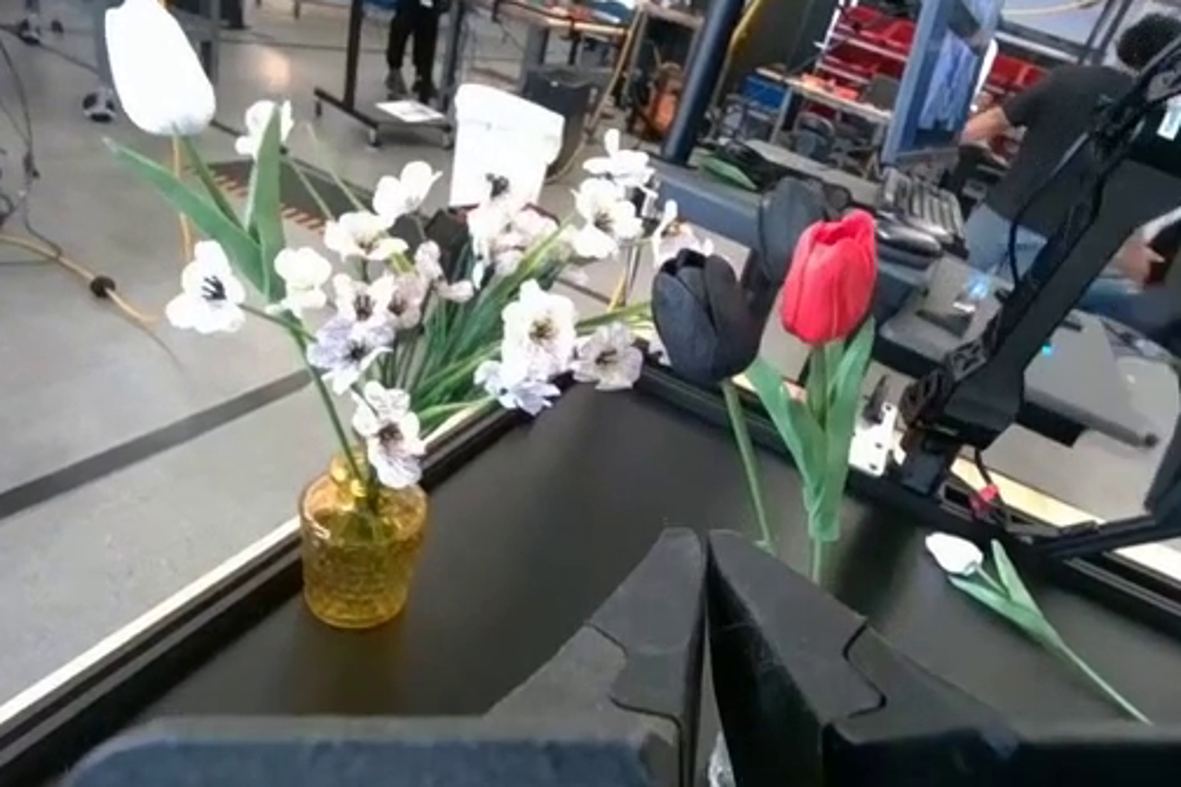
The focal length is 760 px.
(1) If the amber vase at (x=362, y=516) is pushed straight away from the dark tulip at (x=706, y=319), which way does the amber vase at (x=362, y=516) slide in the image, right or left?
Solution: left
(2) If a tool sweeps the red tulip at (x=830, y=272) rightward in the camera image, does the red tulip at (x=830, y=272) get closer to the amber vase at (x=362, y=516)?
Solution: no
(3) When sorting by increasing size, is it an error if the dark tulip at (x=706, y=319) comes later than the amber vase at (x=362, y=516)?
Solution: yes
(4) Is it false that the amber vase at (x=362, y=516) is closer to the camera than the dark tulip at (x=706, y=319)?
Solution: yes
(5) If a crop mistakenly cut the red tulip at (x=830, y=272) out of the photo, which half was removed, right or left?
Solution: right
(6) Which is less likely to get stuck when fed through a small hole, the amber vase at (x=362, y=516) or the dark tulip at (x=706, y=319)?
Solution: the dark tulip
